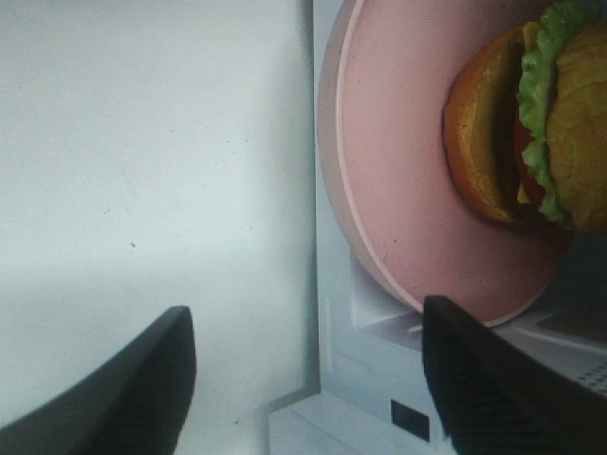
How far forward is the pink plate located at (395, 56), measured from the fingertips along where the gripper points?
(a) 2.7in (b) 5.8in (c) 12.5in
b
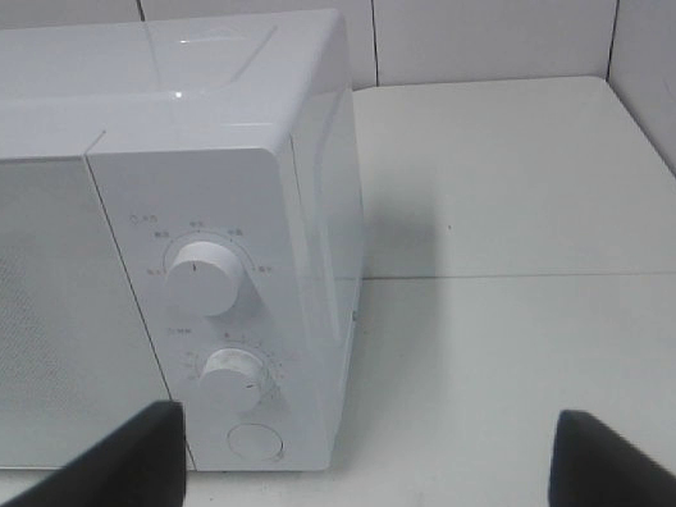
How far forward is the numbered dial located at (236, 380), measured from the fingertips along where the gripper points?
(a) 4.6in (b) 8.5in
b
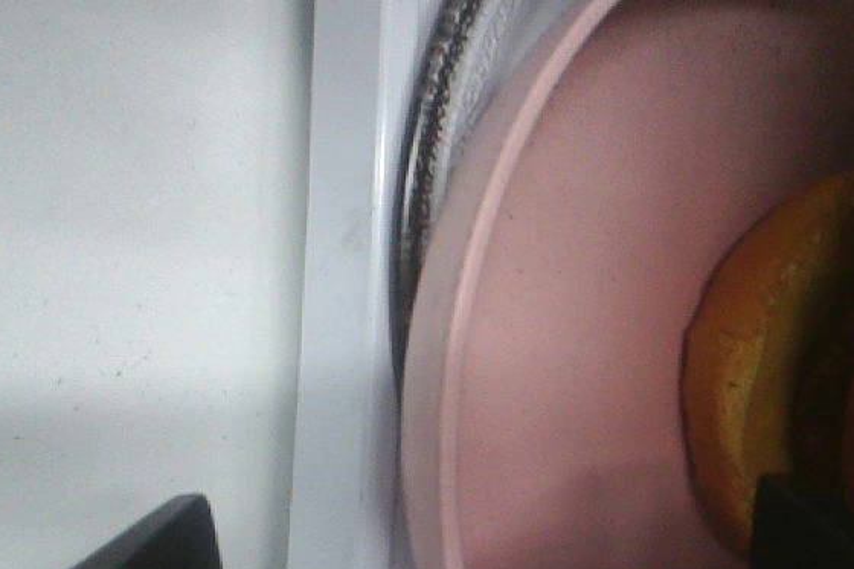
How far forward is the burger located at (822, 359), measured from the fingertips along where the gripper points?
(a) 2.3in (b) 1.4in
a
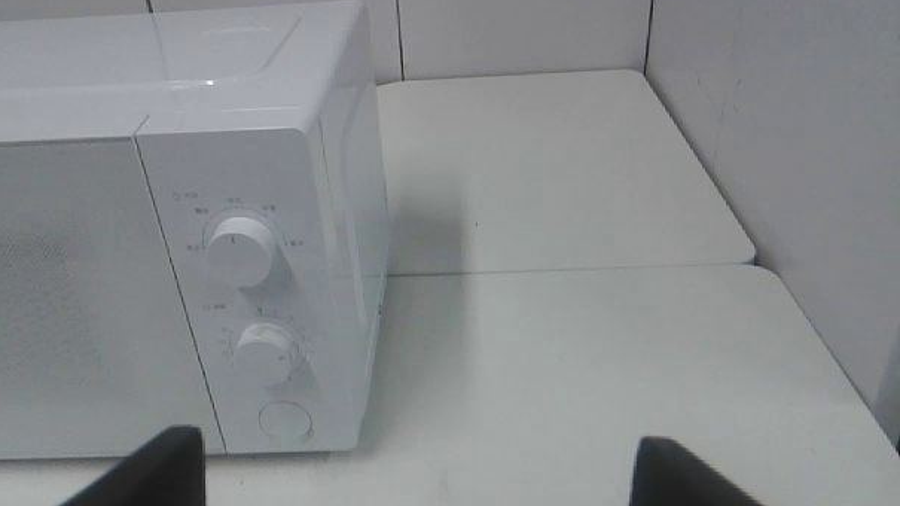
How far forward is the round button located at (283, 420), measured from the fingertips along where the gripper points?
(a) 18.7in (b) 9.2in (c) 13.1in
c
